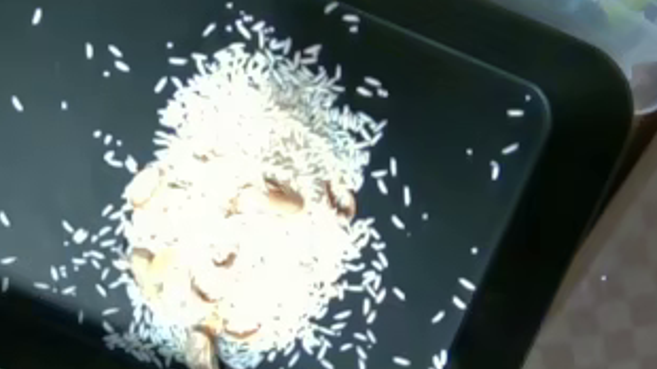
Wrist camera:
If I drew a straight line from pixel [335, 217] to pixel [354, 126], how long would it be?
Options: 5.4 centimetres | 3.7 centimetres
3.7 centimetres
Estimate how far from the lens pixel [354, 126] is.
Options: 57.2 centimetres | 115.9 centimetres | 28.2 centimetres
28.2 centimetres
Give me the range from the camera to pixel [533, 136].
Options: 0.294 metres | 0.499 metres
0.294 metres
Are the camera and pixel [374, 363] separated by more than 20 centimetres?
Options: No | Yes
Yes
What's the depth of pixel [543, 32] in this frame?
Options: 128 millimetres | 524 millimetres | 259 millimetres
259 millimetres
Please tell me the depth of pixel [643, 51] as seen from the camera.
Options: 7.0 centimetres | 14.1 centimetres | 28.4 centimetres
28.4 centimetres
